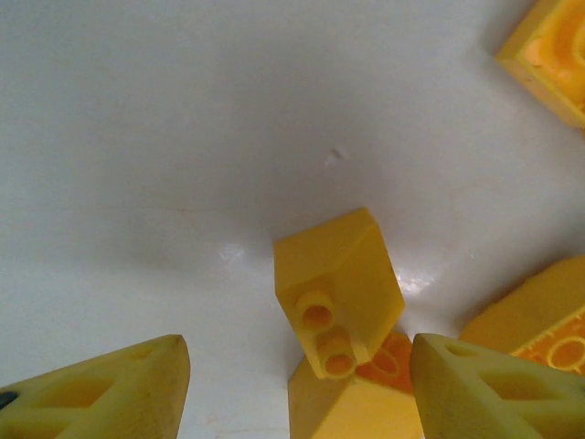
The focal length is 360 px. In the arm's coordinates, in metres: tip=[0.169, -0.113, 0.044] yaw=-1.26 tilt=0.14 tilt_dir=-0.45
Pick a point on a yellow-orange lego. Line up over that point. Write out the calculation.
Yellow-orange lego: at (338, 292)
Spot straight below the gripper: (298, 352)
Error right in the picture ≈ 0.011 m
Error up in the picture ≈ 0.017 m
Picture right, in the arm's axes = (cos(yaw), sin(yaw)) = (cos(-1.26), sin(-1.26)) = (0.306, -0.952)
Picture up, in the arm's axes = (-sin(yaw), cos(yaw)) = (0.952, 0.306)
Move = error right · picture right + error up · picture up = 0.011 · (0.306, -0.952) + 0.017 · (0.952, 0.306) = (0.020, -0.005) m
Target = tip + move = (0.169, -0.113) + (0.020, -0.005) = (0.189, -0.118) m
Distance to move = √(0.020² + (-0.005)²) = 0.021 m
Lined up before the move (within 0.02 m)? 0.021 ≥ 0.02, so no
